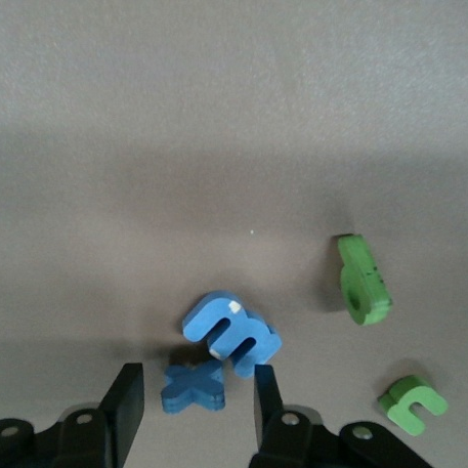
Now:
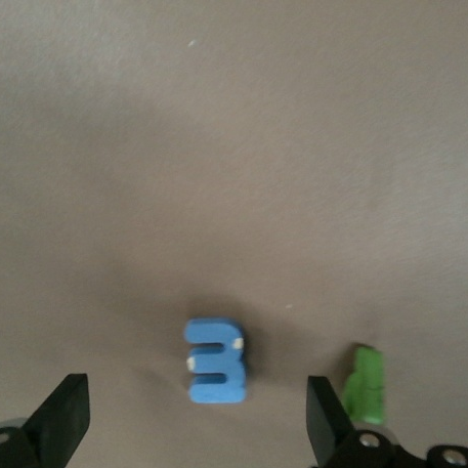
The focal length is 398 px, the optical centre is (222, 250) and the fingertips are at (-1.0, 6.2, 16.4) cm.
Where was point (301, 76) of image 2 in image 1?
out of view
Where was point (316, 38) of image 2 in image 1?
out of view
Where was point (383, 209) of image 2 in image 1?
[302, 86]
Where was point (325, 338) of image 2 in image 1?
[302, 246]
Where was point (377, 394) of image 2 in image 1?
[375, 276]
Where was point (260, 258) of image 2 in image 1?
[201, 198]
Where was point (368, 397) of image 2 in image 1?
[367, 284]
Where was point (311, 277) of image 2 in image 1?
[261, 191]
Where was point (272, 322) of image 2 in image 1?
[244, 256]
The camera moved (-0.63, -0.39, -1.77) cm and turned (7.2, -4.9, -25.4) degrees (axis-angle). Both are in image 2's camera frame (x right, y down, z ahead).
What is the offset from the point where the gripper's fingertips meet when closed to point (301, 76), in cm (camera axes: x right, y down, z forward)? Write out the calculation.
Match in image 1: out of view, so can't triangulate
Estimated depth ≈ 15.1 cm
Right of the camera = (x − centre x) × depth ÷ focal length = (301 − 222) × 15.1 ÷ 398 = 3.0 cm
Down from the camera = (y − centre y) × depth ÷ focal length = (76 − 250) × 15.1 ÷ 398 = -6.6 cm
Offset = (right, down, depth) − fingertips = (3.0, -6.6, 15.1) − (-1.0, 6.2, 16.4) = (4.0, -12.8, -1.3) cm
Between the fingers? no
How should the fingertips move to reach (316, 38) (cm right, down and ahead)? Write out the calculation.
Match in image 1: out of view, so can't triangulate
Estimated depth ≈ 14.8 cm
Right of the camera = (x − centre x) × depth ÷ focal length = (316 − 222) × 14.8 ÷ 398 = 3.5 cm
Down from the camera = (y − centre y) × depth ÷ focal length = (38 − 250) × 14.8 ÷ 398 = -7.9 cm
Offset = (right, down, depth) − fingertips = (3.5, -7.9, 14.8) − (-1.0, 6.2, 16.4) = (4.5, -14.1, -1.6) cm
Between the fingers? no
